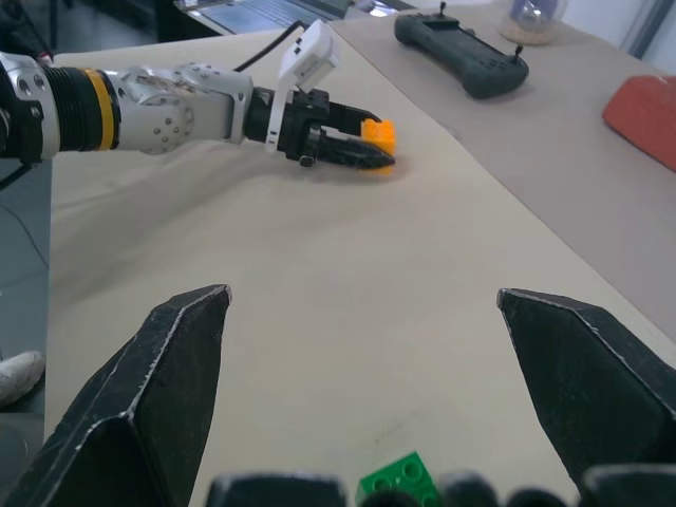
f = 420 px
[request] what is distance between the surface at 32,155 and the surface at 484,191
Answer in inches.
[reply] About 14 in
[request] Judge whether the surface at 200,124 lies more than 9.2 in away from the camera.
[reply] Yes
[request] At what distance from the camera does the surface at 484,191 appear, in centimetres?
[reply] About 39 cm
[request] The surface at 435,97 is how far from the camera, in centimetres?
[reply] About 51 cm
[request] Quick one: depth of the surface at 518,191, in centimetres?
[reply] About 39 cm
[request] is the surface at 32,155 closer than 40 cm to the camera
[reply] Yes
